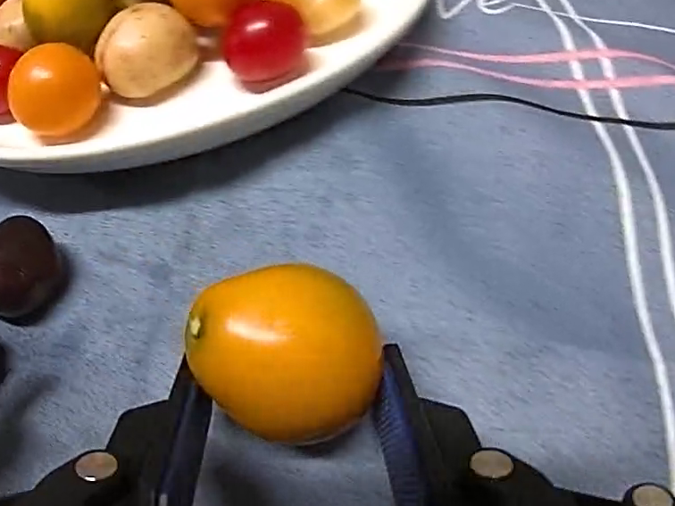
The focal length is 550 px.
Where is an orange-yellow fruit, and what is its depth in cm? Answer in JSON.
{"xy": [284, 349], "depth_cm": 9.5}
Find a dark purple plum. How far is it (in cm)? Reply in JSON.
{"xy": [11, 267], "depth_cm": 14.4}
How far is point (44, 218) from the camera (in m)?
0.179
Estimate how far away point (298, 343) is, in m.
0.096
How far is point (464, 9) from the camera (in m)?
0.225
